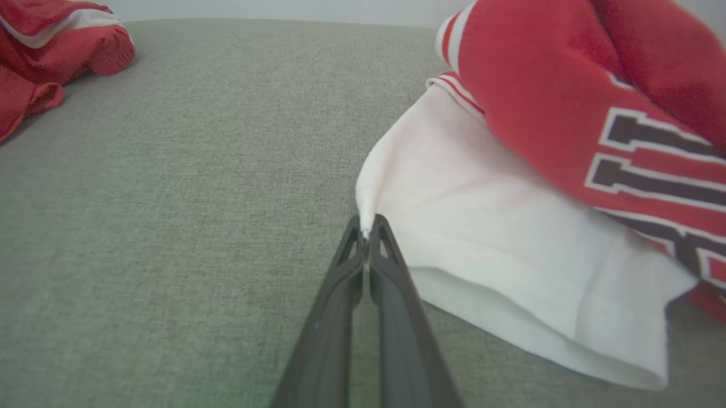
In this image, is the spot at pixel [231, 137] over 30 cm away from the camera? no
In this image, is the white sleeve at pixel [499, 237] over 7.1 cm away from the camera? yes
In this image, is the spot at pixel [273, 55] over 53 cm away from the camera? no
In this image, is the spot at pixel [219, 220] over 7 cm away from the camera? yes
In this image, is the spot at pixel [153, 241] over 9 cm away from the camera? yes
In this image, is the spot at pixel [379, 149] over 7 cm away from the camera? yes
